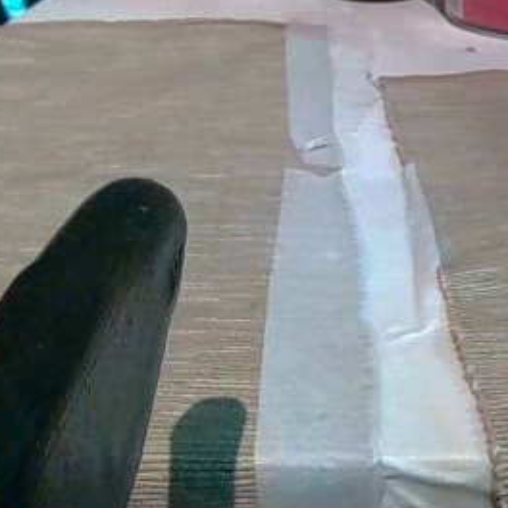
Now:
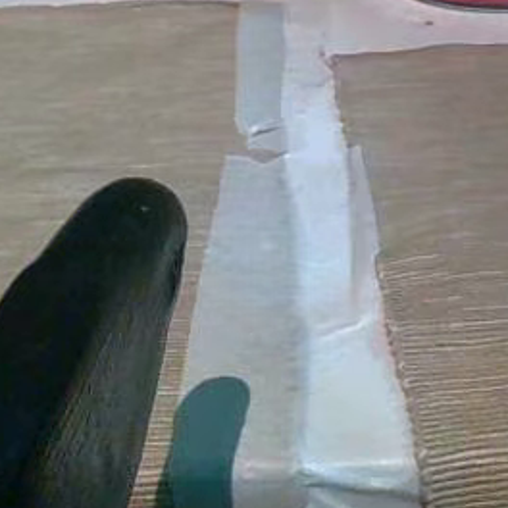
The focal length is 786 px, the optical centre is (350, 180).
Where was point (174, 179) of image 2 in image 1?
[233, 190]
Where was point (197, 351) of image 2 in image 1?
[271, 349]
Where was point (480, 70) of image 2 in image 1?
out of view
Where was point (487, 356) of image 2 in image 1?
out of view
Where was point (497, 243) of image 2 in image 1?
out of view
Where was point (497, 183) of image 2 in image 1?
out of view
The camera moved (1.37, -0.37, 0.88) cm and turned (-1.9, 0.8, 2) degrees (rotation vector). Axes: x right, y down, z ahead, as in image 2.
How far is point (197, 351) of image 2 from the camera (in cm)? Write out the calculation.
Match in image 1: (271, 349)
Lens distortion: small
Without the rotation = (271, 349) rotated by (1.9, -0.8, -2) degrees = (266, 325)
Disparity in x = 266 − 197 = 69 px
Pixels from centre = 266 − 350 = -84 px
Depth = (focal length × move right − pixels from centre × move ahead) / disparity = (786 × 1.37 − (-84) × 0.88) / 69 = (1076.82 − (-73.92)) / 69 = 1150.74 / 69 = 16.7 cm
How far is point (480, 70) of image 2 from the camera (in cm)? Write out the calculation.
Match in image 1: out of view, so can't triangulate
Depth ≈ 31.3 cm
